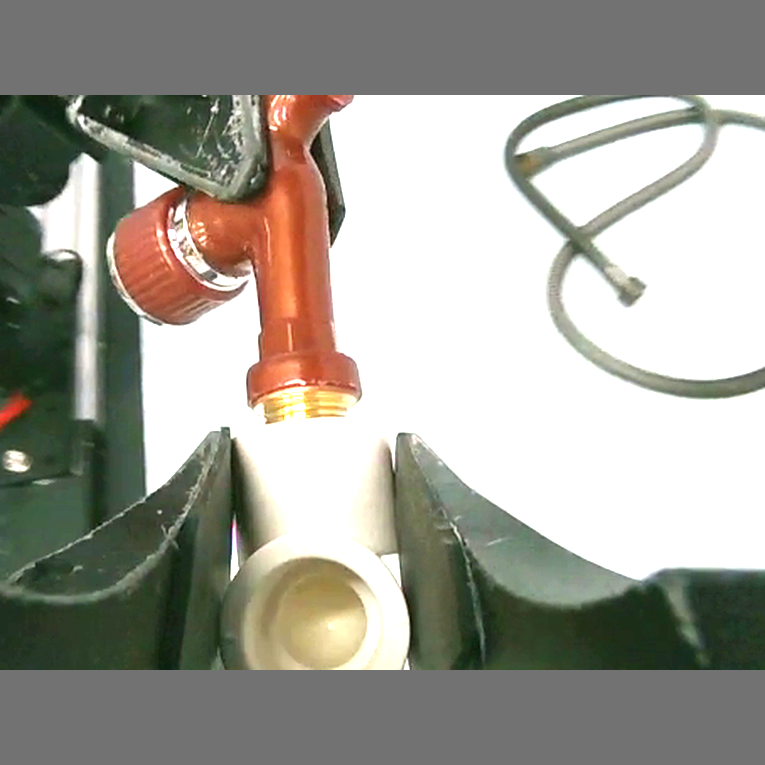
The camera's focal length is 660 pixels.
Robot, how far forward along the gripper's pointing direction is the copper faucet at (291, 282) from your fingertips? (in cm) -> Close to 3.2 cm.
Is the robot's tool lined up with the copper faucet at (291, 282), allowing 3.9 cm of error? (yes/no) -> yes
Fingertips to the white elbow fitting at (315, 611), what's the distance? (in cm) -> The fingertips are 3.9 cm from the white elbow fitting at (315, 611).
